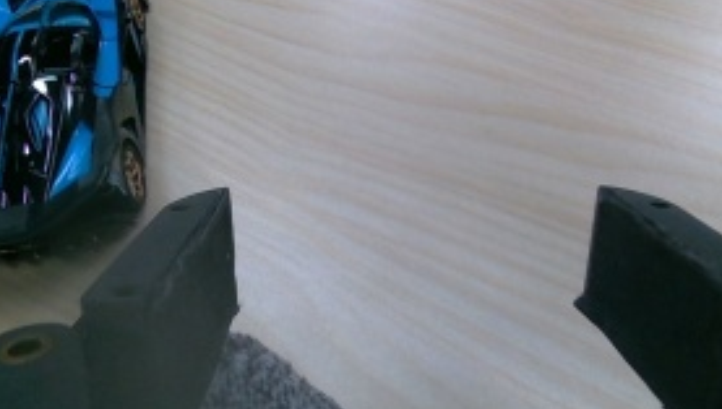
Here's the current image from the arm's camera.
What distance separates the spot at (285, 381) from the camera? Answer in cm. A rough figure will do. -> 13
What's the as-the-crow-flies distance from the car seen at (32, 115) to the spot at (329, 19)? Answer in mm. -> 122
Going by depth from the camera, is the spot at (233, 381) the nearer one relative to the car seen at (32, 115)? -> Yes.
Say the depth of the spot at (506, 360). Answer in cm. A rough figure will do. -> 16
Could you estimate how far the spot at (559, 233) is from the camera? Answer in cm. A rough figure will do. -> 18
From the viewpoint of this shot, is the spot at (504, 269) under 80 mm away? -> No.
